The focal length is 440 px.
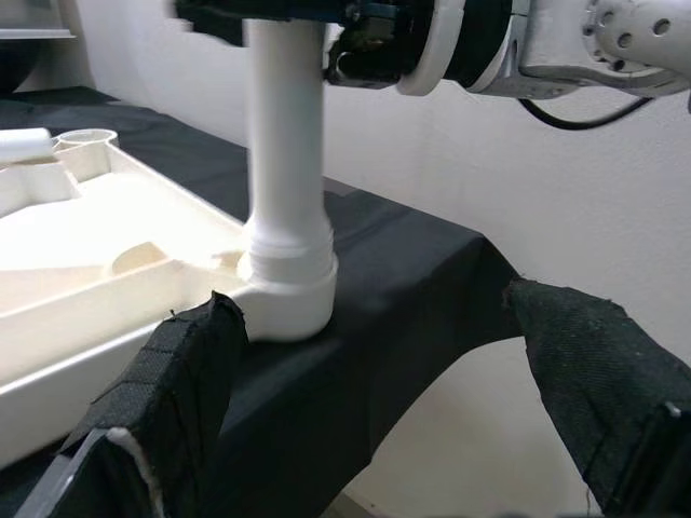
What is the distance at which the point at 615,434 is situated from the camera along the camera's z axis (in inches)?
2.68

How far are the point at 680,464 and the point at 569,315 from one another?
1.11 inches

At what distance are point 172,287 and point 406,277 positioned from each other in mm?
165

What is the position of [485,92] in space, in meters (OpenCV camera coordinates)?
(0.064, -0.081, 0.199)

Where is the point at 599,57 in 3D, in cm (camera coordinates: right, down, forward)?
(10.2, -8.4, 17.1)

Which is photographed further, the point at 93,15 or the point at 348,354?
the point at 93,15

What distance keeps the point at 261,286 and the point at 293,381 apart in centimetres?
5.8

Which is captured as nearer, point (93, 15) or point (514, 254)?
point (514, 254)

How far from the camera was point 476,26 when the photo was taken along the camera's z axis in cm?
17.8

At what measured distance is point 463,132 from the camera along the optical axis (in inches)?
16.90

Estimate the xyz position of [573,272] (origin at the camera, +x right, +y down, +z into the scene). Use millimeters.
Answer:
(221, 6, 418)

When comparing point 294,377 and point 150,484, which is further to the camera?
point 294,377

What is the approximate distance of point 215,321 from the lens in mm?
89

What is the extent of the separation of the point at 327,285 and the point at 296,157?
8.0cm

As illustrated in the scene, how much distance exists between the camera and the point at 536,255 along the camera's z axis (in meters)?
0.43

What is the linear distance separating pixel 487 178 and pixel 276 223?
267mm

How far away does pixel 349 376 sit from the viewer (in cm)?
26.9

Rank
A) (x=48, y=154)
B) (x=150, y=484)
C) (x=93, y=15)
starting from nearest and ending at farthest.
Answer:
(x=150, y=484) < (x=48, y=154) < (x=93, y=15)

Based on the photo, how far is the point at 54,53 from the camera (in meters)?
0.81

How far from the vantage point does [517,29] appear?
180mm

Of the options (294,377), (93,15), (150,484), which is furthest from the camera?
(93,15)

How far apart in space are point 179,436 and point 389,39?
0.18 meters

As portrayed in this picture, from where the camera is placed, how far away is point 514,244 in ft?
1.45
